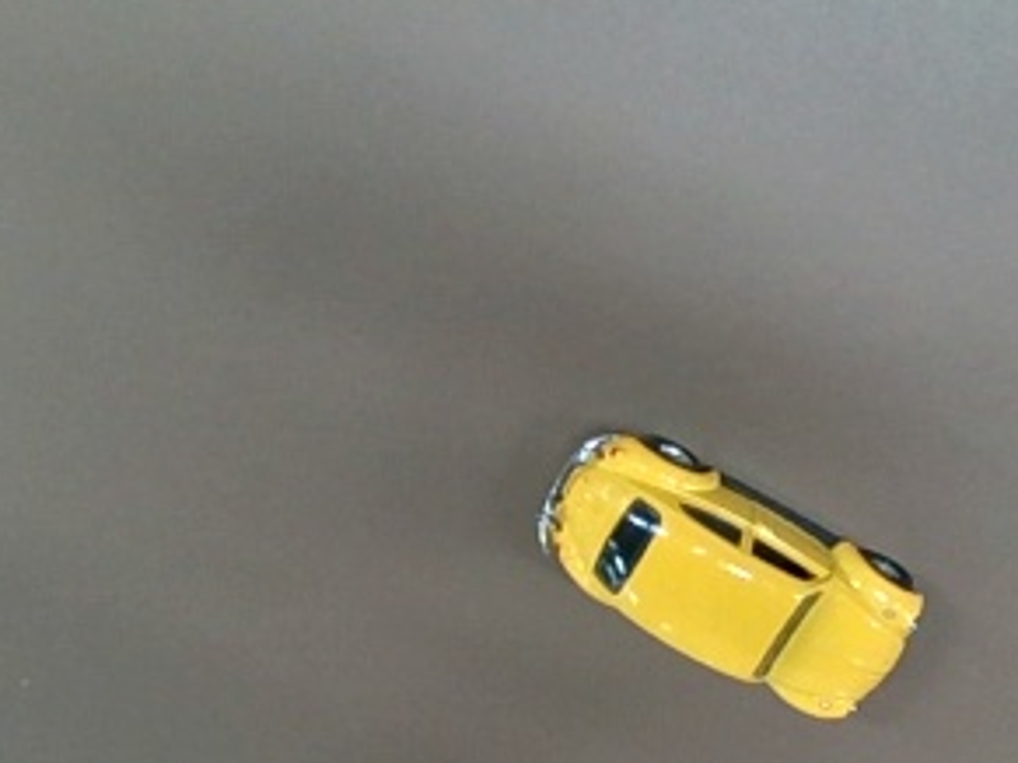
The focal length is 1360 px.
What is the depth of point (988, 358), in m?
0.367
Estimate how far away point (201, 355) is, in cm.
37.9
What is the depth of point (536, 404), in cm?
38.0
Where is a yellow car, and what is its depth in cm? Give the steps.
Location: (753, 589)
Edge pixels: (559, 482), (894, 664)
Span in the image = √((894 - 559)² + (664 - 482)²) = 381 px
Real span ≈ 10.6 cm
Depth = focal length × real span / span in the image = 1360 × 10.6 / 381 = 37.8 cm
